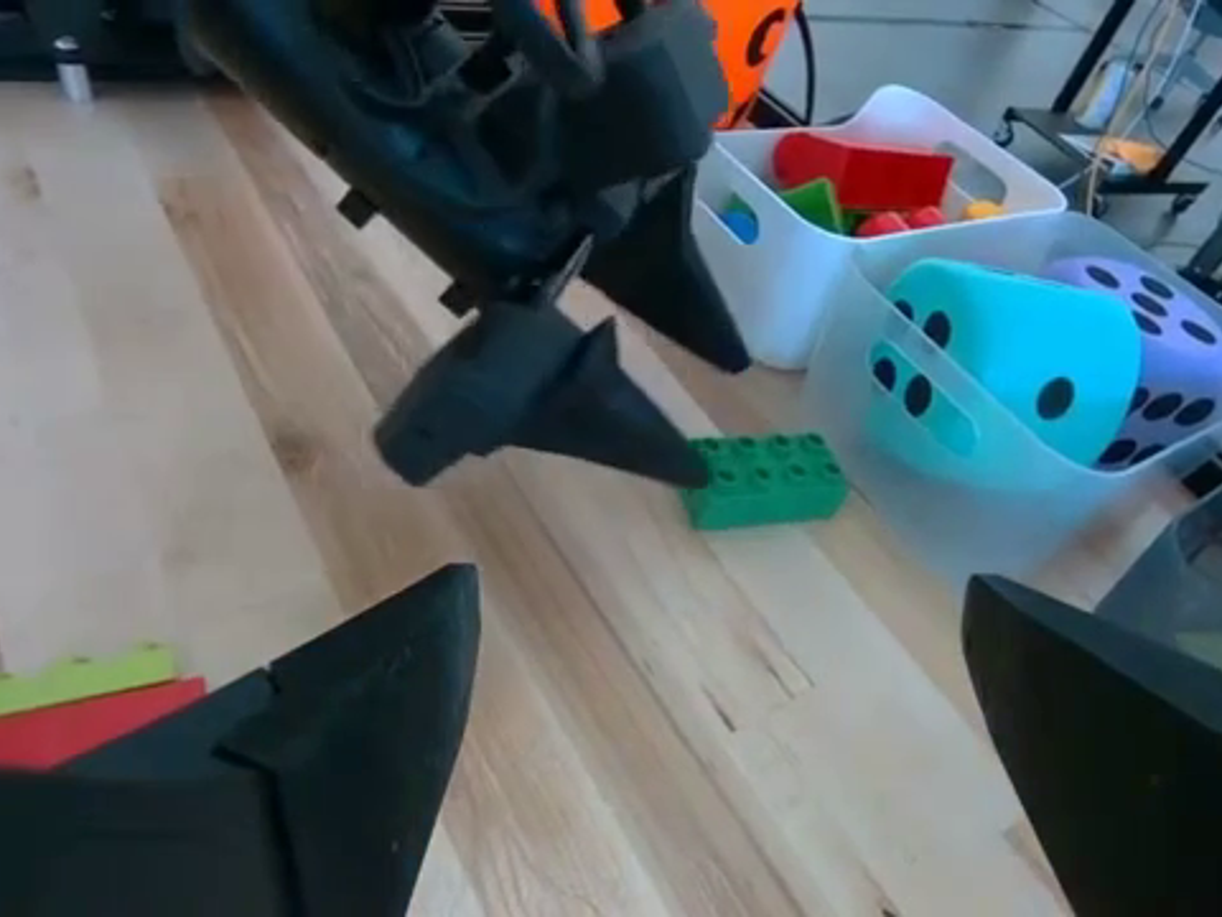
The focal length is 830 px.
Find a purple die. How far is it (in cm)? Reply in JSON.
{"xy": [1187, 373], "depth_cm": 34.8}
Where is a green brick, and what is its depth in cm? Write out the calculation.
Position in the image: (775, 472)
Endpoints: (760, 440), (765, 524)
Span in the image = sqrt((765 - 760)^2 + (524 - 440)^2) = 84 px
Physical span ≈ 3.5 cm
Depth = focal length * physical span / span in the image = 830 * 3.5 / 84 = 34.6 cm
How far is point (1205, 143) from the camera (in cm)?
309.4
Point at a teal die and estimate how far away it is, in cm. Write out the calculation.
Position in the image: (1039, 334)
Endpoints: (869, 359), (1138, 369)
Span in the image = sqrt((1138 - 869)^2 + (369 - 359)^2) = 269 px
Physical span ≈ 10.5 cm
Depth = focal length * physical span / span in the image = 830 * 10.5 / 269 = 32.4 cm
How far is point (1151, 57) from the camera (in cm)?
314.3
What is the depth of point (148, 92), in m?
0.44
